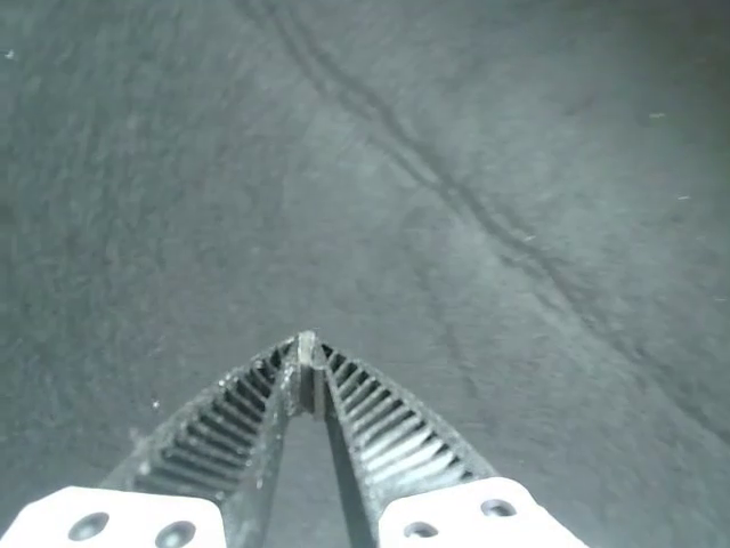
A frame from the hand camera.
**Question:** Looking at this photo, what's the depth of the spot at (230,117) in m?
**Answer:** About 0.18 meters.

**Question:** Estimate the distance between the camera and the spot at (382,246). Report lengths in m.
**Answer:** About 0.18 meters.

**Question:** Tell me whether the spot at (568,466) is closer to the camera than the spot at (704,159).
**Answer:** Yes.

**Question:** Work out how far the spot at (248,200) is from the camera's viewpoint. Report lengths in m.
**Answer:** About 0.18 meters.

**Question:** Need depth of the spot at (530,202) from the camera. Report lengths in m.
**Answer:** About 0.20 meters.

